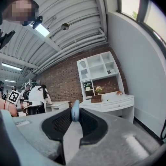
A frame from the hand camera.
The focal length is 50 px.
Query: Along the viewing direction, how far away is the point at <104, 101>?
[A] 33.1 inches [B] 15.9 inches
Result: [A] 33.1 inches
Query: Is the point at <74, 40> less than 90 inches away from where the picture was taken?
[A] Yes [B] No
Result: [A] Yes
Query: Okay, the box at <96, 98> versus the point at <48, 97>: which one's closer to the camera?
[A] the point at <48, 97> [B] the box at <96, 98>
Result: [B] the box at <96, 98>
Query: Distance from the box at <96, 98> to the point at <33, 73>?
[A] 100.8 inches [B] 210.7 inches [C] 145.7 inches
Result: [C] 145.7 inches
